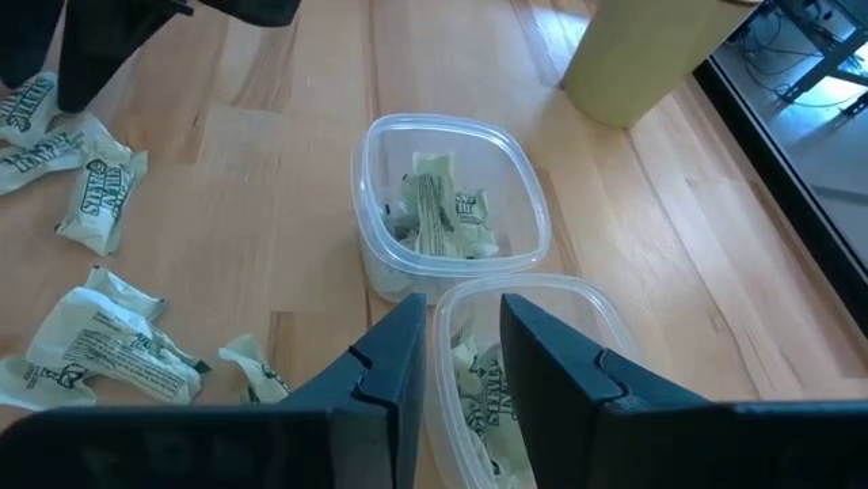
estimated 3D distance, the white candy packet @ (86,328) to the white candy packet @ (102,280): 23 millimeters
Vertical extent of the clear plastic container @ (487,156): 57 millimeters
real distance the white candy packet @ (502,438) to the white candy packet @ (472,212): 104 millimeters
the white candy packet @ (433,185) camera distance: 215 millimeters
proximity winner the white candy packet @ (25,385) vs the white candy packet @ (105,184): the white candy packet @ (25,385)
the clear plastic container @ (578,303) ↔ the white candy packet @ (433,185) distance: 86 millimeters
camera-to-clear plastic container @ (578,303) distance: 184 millimeters
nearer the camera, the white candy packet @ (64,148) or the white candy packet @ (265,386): the white candy packet @ (265,386)
